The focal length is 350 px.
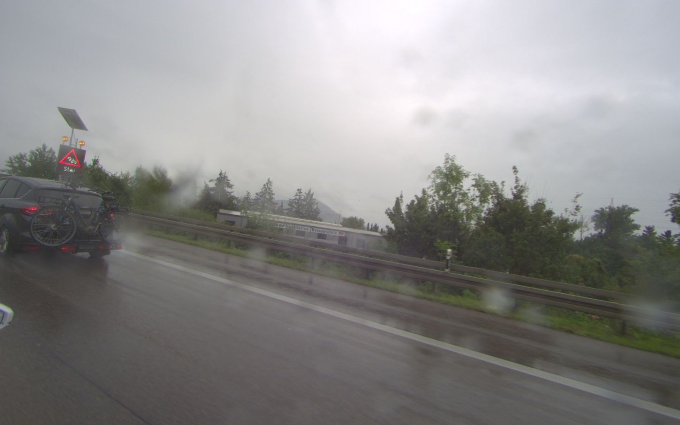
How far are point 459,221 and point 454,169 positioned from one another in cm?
259

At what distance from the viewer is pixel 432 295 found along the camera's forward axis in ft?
29.3

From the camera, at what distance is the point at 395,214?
69.3 feet

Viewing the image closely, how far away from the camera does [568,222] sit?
14868 mm

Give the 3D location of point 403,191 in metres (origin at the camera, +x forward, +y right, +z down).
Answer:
(20.49, 3.62, -1.75)

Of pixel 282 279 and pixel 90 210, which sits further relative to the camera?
pixel 282 279

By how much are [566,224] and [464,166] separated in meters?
4.94

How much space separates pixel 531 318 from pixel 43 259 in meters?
9.59

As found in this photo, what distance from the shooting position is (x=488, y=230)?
53.9 ft

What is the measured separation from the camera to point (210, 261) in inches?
392

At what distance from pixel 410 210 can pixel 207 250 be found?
34.9 feet

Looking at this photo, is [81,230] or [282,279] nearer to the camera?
[81,230]

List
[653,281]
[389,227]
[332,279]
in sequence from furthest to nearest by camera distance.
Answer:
[389,227], [653,281], [332,279]

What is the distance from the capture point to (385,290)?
30.1 ft

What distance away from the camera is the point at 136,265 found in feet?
22.2

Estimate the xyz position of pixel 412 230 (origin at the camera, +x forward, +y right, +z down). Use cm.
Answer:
(1892, 383, 41)

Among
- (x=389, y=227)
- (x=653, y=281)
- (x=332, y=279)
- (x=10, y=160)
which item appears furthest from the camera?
(x=10, y=160)

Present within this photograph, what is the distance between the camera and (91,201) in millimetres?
6132

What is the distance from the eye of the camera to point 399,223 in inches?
742

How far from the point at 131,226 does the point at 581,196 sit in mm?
16292

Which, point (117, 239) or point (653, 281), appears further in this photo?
point (653, 281)

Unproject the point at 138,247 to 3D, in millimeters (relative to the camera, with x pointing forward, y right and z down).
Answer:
(7045, -4097, 485)

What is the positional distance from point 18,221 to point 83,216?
0.88 m
